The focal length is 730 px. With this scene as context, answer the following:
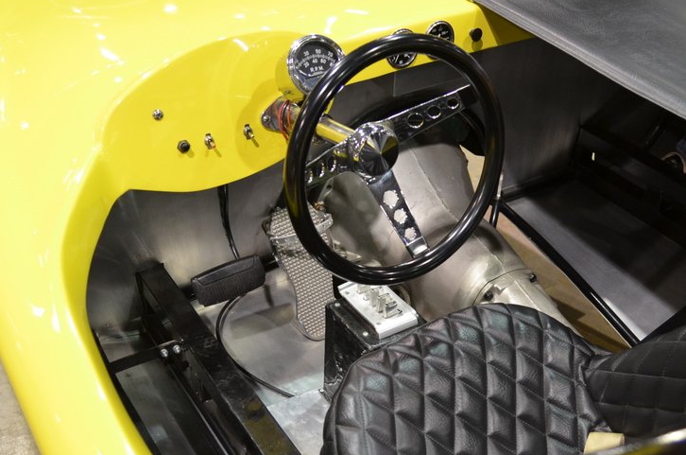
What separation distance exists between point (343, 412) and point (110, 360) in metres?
0.82

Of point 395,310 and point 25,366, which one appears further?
point 395,310

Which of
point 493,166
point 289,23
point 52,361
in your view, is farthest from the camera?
point 289,23

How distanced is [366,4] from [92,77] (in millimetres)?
738

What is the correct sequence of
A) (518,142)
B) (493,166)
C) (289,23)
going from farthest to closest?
(518,142) → (289,23) → (493,166)

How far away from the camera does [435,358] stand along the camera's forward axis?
1431 millimetres

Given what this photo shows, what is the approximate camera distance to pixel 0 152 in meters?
1.53

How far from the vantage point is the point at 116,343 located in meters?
2.00

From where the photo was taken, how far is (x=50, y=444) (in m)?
1.14

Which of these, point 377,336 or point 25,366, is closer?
point 25,366

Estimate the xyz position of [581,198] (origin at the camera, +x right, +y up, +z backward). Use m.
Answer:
(0.84, 0.10, -2.52)

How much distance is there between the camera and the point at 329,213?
2.10 meters

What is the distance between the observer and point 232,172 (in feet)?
6.15

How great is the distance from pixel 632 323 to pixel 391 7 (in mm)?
1117

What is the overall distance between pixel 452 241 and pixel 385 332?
0.28 metres

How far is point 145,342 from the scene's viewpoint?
2.09 metres

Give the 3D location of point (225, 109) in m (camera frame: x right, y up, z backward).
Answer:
(-0.28, 0.28, -1.82)

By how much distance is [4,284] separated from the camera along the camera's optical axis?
1323 millimetres

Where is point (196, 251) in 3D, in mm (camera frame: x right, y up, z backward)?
(-424, -70, -2177)

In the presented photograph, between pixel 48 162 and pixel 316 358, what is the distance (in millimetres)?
992

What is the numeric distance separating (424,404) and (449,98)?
25.3 inches

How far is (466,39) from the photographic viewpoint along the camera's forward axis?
2041 millimetres

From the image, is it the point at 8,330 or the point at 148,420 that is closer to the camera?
the point at 8,330
